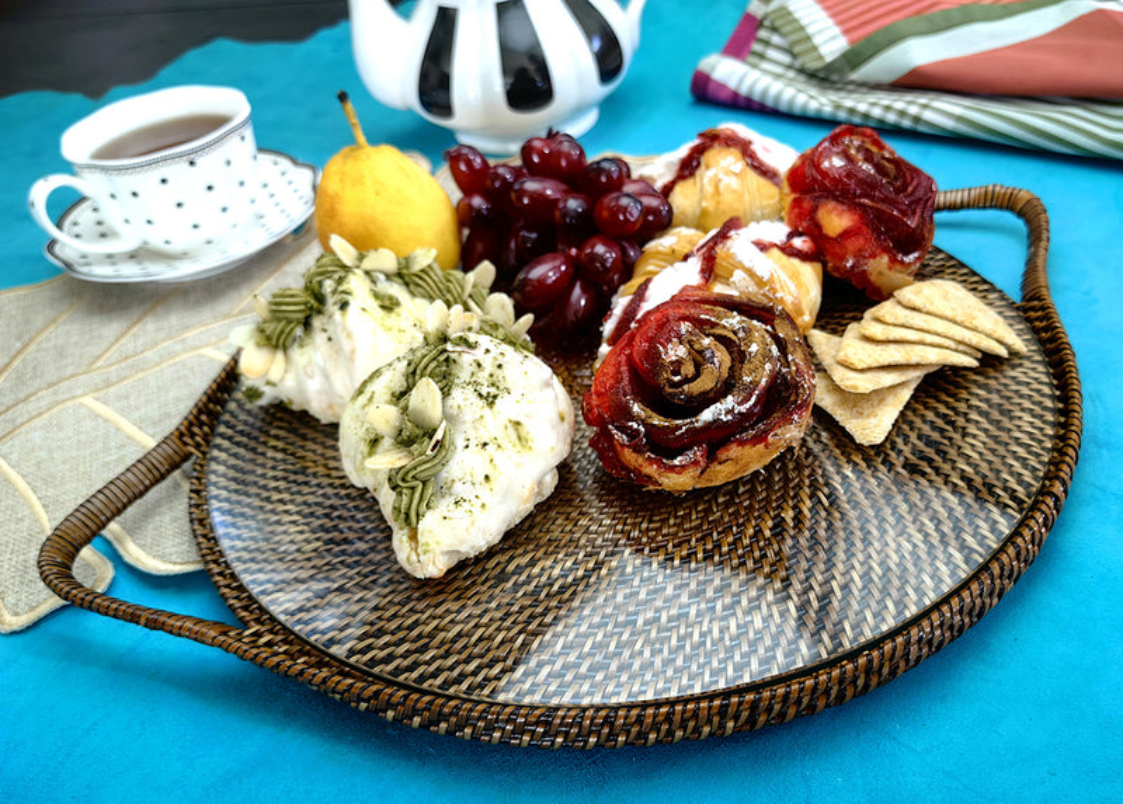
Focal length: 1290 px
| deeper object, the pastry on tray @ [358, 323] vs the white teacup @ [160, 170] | white teacup |
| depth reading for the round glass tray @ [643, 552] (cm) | 49.2 |
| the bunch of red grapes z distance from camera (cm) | 60.3 |
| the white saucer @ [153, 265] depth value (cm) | 68.7 |
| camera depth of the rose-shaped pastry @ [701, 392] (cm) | 48.9 |
